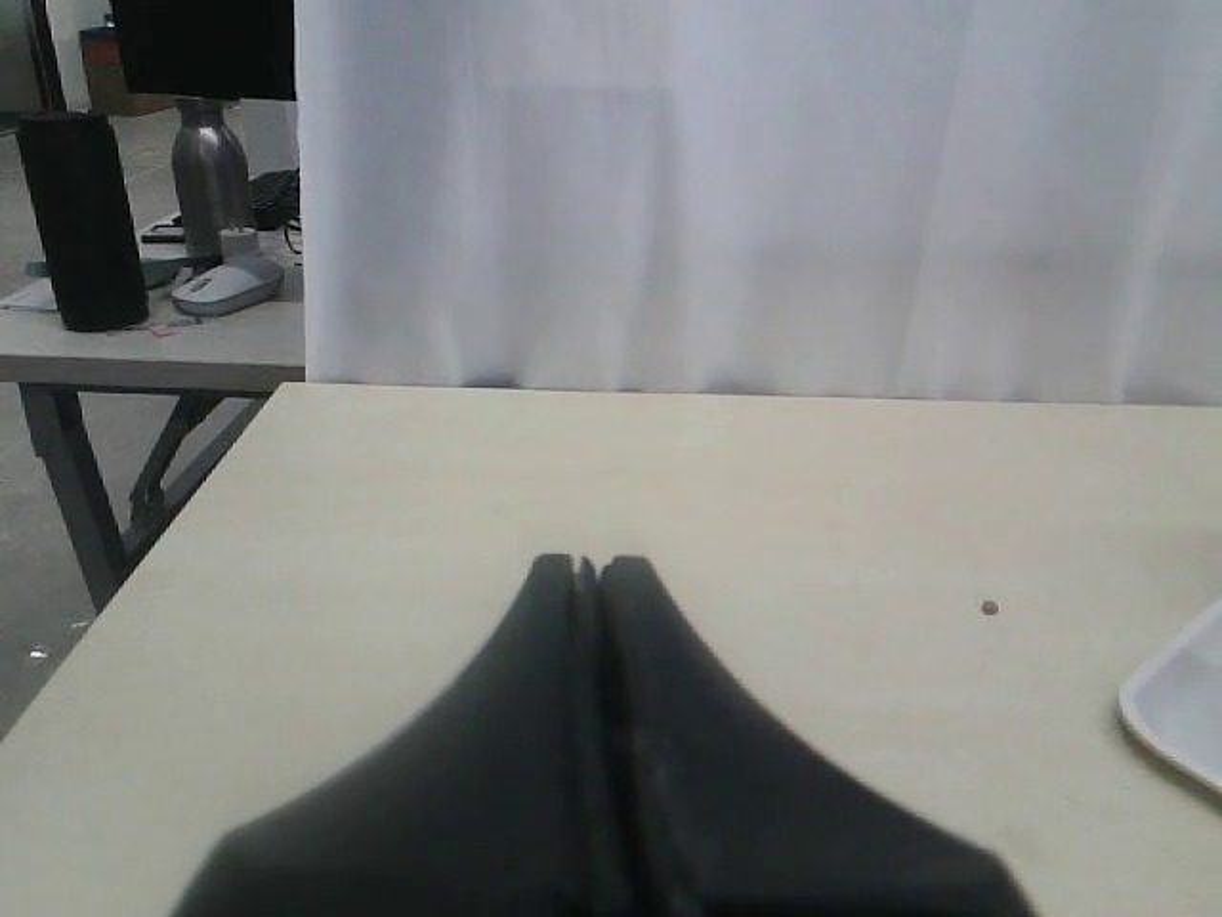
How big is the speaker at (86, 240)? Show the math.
Real size ≈ 18.8 cm
Edges: (61, 113), (104, 328)
Size in pixels = sqrt((104 - 61)^2 + (328 - 113)^2) = 219 px
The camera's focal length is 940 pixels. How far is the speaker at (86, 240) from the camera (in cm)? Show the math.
Distance from the camera = focal length * real size / size in pixels = 940 * 18.8 / 219 = 80.7 cm
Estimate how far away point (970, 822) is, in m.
0.362
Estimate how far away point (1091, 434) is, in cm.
66.1
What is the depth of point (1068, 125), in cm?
61.1
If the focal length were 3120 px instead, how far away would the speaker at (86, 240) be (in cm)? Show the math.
Distance from the camera = focal length * real size / size in pixels = 3120 * 18.8 / 219 = 267.8 cm
